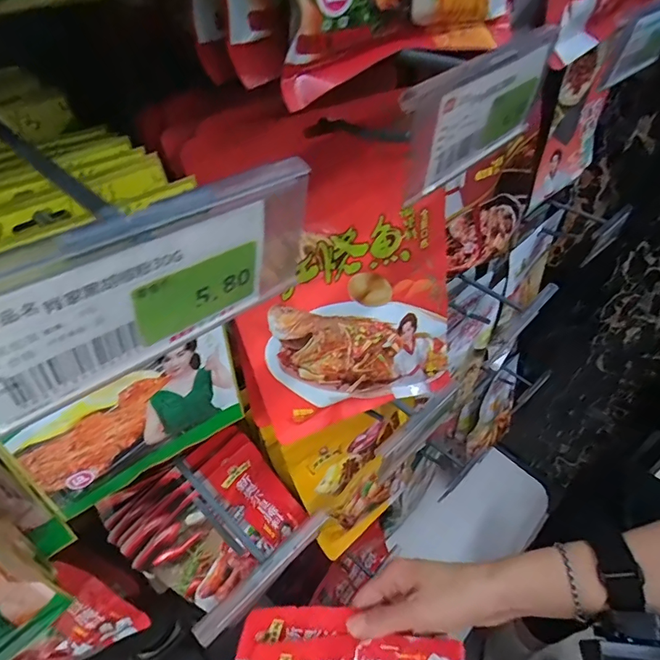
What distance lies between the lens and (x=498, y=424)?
89.7 cm

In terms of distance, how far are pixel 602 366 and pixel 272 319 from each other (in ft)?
2.17

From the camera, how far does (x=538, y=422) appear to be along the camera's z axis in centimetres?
91.9

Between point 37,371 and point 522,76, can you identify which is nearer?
point 37,371

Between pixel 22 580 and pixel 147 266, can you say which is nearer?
pixel 147 266

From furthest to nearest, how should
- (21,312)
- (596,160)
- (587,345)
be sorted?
(587,345), (596,160), (21,312)

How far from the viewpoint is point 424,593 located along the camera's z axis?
0.36 meters

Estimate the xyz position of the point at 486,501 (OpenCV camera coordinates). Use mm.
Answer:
(347, 380, 1033)

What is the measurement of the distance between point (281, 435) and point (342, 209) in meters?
0.18

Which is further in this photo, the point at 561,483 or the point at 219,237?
the point at 561,483

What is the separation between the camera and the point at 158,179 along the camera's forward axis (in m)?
0.23

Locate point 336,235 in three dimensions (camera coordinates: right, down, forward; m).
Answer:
(0.004, -0.061, 0.301)

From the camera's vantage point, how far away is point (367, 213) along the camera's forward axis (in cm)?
29.9

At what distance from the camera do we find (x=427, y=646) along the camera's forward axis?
0.39 metres

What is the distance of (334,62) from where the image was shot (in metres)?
0.20

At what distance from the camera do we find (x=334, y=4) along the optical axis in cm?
18.7

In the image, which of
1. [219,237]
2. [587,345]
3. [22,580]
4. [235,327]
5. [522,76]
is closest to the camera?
[219,237]

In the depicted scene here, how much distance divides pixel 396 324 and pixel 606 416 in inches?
25.78

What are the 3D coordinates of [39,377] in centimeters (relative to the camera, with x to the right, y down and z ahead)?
(-7.2, 1.2, 11.5)

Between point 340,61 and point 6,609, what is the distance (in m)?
0.30

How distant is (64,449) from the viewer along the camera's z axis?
0.24 metres

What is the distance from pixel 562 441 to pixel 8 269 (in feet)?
3.25
